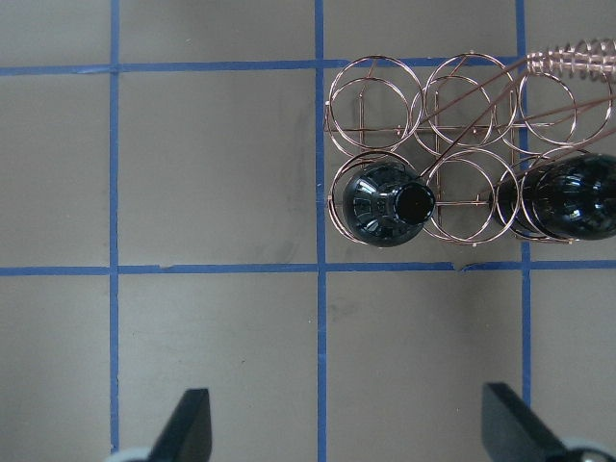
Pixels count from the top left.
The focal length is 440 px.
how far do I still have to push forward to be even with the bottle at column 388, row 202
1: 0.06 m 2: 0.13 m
2
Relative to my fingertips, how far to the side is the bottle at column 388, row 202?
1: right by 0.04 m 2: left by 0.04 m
1
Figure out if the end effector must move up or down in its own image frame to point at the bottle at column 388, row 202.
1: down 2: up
2
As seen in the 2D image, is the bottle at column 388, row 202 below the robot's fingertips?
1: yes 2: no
2
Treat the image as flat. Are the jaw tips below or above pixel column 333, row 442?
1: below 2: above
2
